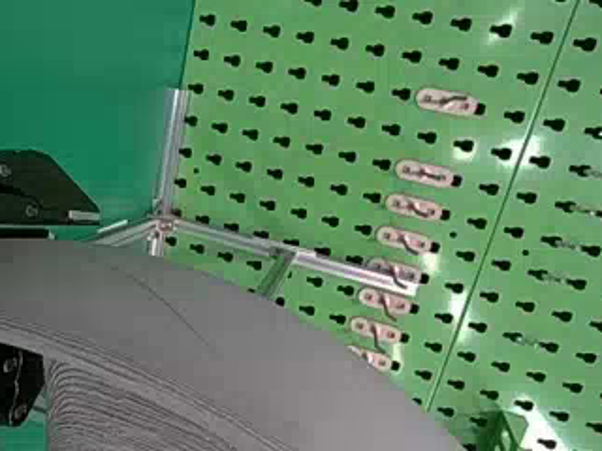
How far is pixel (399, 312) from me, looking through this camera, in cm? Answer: Roughly 63.6 centimetres.
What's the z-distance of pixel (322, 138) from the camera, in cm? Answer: Roughly 60.2 centimetres.
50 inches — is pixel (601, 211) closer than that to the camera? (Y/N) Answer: Y.
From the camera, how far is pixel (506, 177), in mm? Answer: Roughly 584 millimetres.
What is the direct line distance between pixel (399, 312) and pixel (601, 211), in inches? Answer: Roughly 11.7 inches.
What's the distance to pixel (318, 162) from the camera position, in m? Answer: Roughly 0.610 metres.
